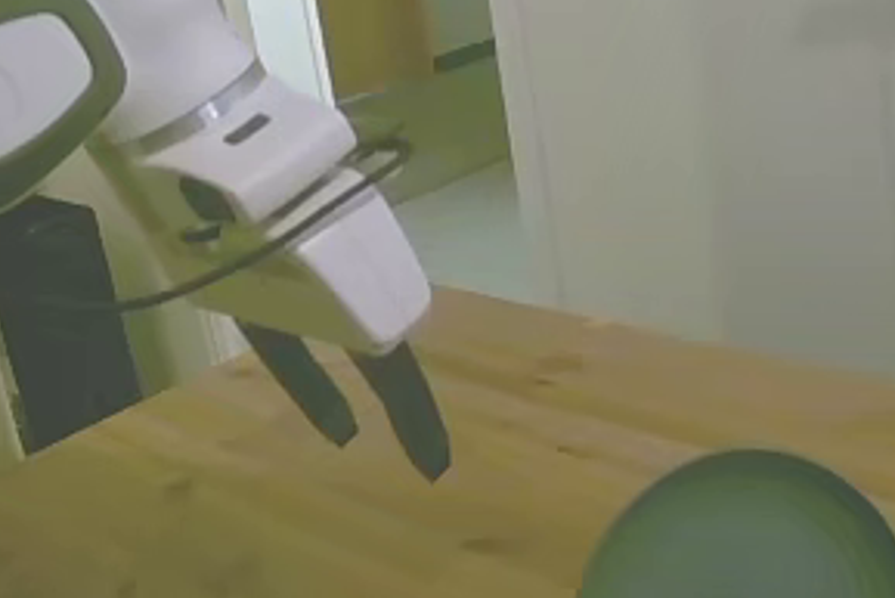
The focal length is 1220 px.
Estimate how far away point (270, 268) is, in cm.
57.9
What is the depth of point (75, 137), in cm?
48.6
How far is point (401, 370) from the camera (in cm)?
60.4
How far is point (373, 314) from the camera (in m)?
0.541
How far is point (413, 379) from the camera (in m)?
0.612
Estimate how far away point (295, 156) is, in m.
0.531
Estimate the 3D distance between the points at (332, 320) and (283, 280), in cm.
3.3
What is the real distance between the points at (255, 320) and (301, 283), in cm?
10.8
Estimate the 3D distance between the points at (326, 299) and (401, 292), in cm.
3.5
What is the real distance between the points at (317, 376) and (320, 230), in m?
0.182
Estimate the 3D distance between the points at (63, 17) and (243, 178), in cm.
9.7
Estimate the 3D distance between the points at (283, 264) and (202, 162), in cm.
6.5
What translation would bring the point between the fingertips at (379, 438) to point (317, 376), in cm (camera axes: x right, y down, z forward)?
-3.8, -3.0, 1.8
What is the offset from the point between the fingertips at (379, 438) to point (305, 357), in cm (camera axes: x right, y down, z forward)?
-4.3, -4.2, 1.2
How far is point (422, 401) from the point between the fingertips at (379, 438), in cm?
6.3
